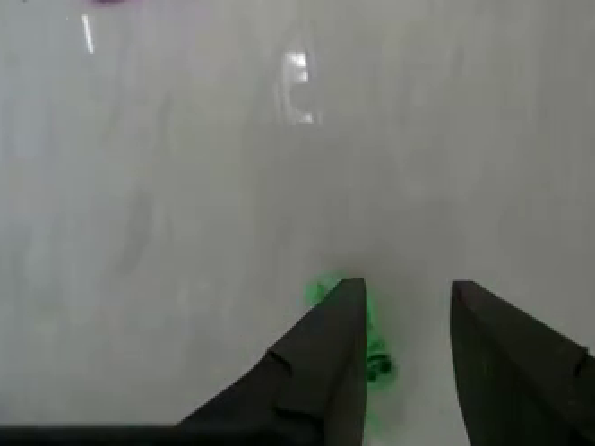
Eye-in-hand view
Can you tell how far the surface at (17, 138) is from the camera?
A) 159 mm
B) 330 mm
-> A
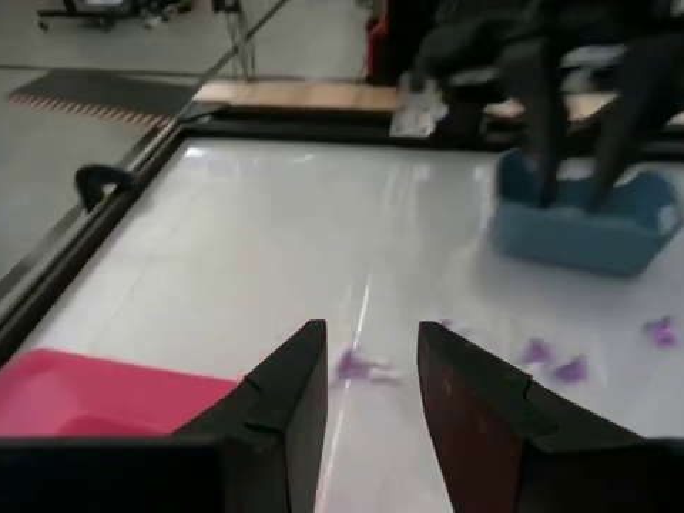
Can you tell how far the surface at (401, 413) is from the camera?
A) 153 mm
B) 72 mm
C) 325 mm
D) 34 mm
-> C
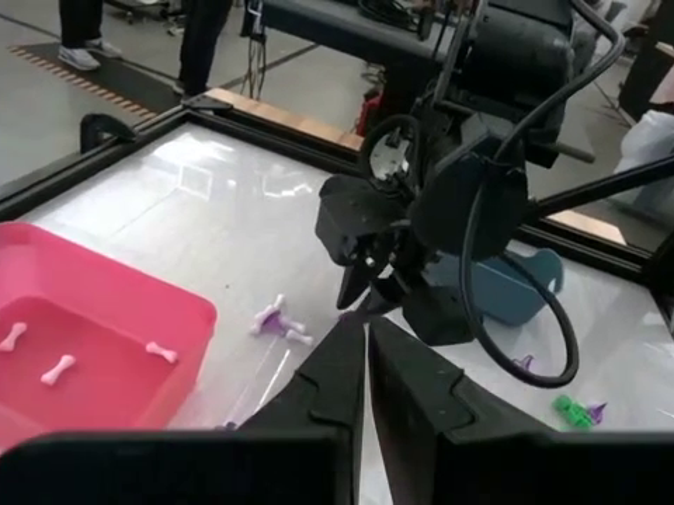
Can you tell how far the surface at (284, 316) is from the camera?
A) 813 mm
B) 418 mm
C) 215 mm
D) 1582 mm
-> B
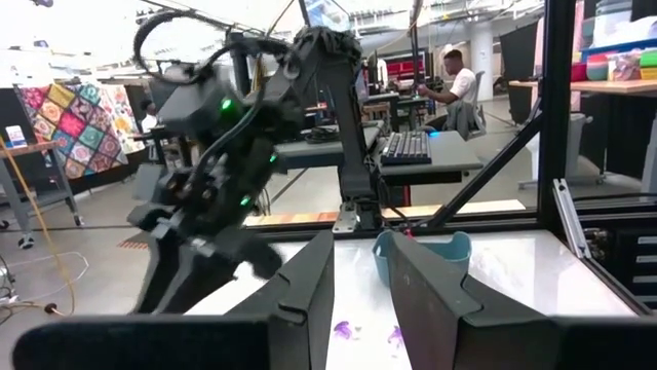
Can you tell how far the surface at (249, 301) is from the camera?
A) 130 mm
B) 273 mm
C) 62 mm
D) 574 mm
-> C
